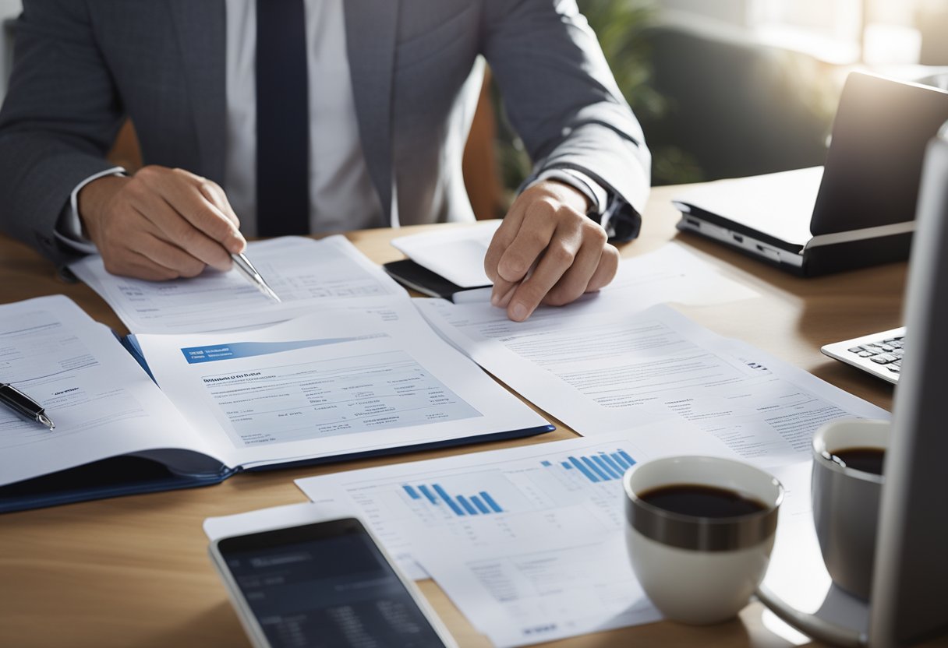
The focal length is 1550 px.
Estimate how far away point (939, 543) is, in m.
0.766
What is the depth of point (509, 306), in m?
1.189
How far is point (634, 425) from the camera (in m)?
1.003
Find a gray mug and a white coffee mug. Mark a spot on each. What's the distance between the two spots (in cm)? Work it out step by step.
Gray mug: at (847, 502), depth: about 81.7 cm
White coffee mug: at (701, 544), depth: about 78.8 cm
Difference across the image: about 8.3 cm
Depth difference = 81.7 - 78.8 = 2.9 cm
Straight-line distance = sqrt(difference across the image^2 + depth difference^2) = sqrt(8.3^2 + 2.9^2) = 8.8 cm
